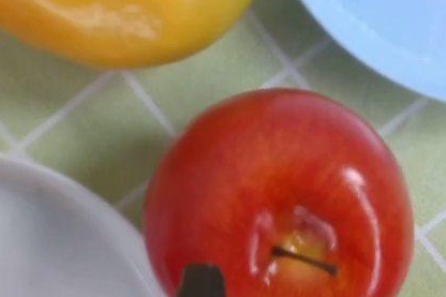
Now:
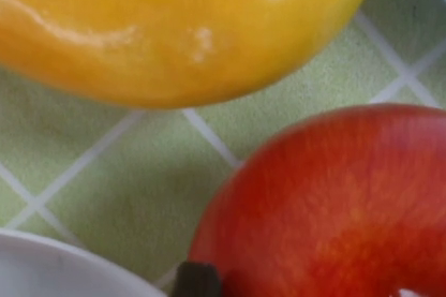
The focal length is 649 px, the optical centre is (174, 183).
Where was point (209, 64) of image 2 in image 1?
[146, 33]
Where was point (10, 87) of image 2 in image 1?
[6, 59]
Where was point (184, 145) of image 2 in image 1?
[132, 109]
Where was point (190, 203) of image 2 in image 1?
[134, 153]
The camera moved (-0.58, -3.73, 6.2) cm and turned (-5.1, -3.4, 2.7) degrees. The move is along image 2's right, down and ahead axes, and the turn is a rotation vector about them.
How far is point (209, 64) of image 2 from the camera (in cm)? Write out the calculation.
In image 1: (146, 33)
Lens distortion: small
Without the rotation = (146, 33) rotated by (5.1, 3.4, -2.7) degrees = (176, -28)
Disparity in y = -28 - 64 = -92 px
Pixels from centre = -28 - 183 = -211 px
Depth = (focal length * move down - pixels from centre * move ahead) / disparity = (649 * (-3.73) - (-211) * 6.2) / (-92) = (-2420.77 - (-1308.2)) / (-92) = -1112.57 / (-92) = 12.1 cm
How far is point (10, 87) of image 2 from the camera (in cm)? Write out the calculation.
In image 1: (6, 59)
Lens distortion: small
Without the rotation = (6, 59) rotated by (5.1, 3.4, -2.7) degrees = (36, 7)
Disparity in y = 7 - 87 = -80 px
Pixels from centre = 7 - 183 = -176 px
Depth = (focal length * move down - pixels from centre * move ahead) / disparity = (649 * (-3.73) - (-176) * 6.2) / (-80) = (-2420.77 - (-1091.2)) / (-80) = -1329.57 / (-80) = 16.6 cm
